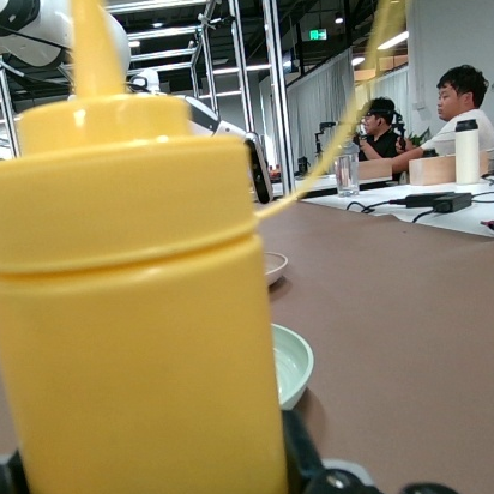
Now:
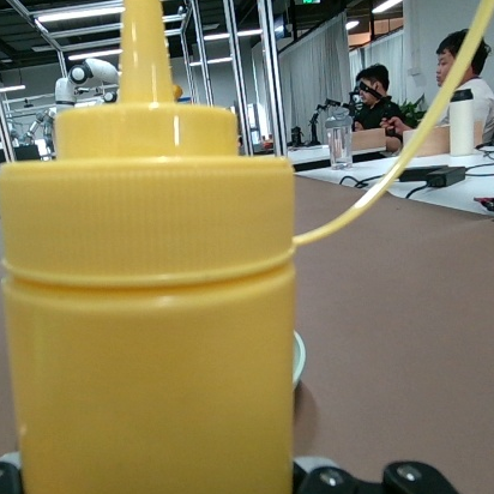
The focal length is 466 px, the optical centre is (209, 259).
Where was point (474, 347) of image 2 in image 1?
[484, 358]
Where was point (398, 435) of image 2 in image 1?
[408, 441]
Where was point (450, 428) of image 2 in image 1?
[461, 434]
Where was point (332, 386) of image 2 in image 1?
[340, 394]
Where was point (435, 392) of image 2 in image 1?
[446, 400]
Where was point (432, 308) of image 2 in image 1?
[441, 323]
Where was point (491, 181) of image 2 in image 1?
out of view
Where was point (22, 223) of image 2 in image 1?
moved
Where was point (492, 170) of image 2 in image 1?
out of view
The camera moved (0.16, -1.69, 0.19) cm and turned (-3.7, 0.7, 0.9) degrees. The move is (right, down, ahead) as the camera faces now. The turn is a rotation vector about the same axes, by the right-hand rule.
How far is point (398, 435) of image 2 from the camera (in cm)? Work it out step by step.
In image 1: (408, 441)
Lens distortion: small
With the camera's turn undone = (408, 441) rotated by (3.7, -0.7, -0.9) degrees = (399, 403)
Disparity in y = 403 - 435 = -32 px
Pixels from centre = 403 - 259 = 144 px
Depth = (focal length × move down - pixels from centre × move ahead) / disparity = (466 × (-1.69) - 144 × 0.19) / (-32) = (-787.54 - 27.36) / (-32) = -814.9 / (-32) = 25.5 cm
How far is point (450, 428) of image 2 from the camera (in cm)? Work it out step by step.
In image 1: (461, 434)
Lens distortion: small
With the camera's turn undone = (461, 434) rotated by (3.7, -0.7, -0.9) degrees = (451, 396)
Disparity in y = 396 - 428 = -32 px
Pixels from centre = 396 - 259 = 137 px
Depth = (focal length × move down - pixels from centre × move ahead) / disparity = (466 × (-1.69) - 137 × 0.19) / (-32) = (-787.54 - 26.03) / (-32) = -813.57 / (-32) = 25.4 cm
